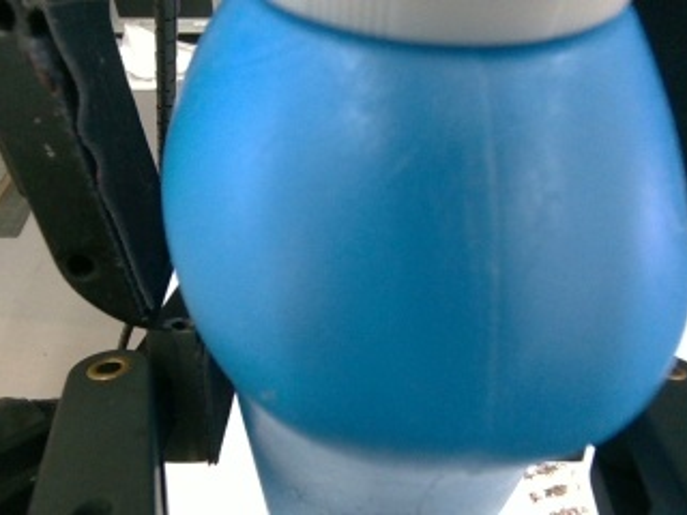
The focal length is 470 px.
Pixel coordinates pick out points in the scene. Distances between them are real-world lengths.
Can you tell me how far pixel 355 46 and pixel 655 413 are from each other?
65mm

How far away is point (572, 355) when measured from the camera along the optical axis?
57 millimetres

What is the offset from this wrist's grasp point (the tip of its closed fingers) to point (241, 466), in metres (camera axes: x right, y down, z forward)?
(-0.059, 0.111, 0.146)

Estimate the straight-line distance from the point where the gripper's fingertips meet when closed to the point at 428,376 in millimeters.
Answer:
58

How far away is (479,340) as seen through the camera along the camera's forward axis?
5.5 cm

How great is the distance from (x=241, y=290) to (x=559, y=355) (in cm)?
3.8

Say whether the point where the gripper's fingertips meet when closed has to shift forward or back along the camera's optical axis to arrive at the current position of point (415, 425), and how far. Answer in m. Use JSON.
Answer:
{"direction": "back", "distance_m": 0.055}

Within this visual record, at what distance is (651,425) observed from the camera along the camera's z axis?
2.61 inches

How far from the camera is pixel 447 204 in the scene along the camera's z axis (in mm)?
51

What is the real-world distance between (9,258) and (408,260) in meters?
1.409

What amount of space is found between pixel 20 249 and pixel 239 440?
1.215m

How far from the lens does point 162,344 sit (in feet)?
0.264

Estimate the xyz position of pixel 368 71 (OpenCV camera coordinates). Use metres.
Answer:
(0.003, -0.020, 0.050)

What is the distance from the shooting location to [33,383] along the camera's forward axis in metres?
0.955

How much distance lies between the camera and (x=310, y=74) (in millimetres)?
50

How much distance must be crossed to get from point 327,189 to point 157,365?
0.051 metres

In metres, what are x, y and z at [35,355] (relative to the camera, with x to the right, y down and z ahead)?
(-0.688, 0.219, 0.995)

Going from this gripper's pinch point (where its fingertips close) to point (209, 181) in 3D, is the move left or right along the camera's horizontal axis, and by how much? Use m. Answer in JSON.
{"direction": "left", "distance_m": 0.018}

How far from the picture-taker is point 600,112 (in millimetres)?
53

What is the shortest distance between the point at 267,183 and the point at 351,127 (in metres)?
0.011

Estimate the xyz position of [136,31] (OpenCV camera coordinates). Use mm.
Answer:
(-770, -842, 1677)

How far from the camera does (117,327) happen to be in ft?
3.445
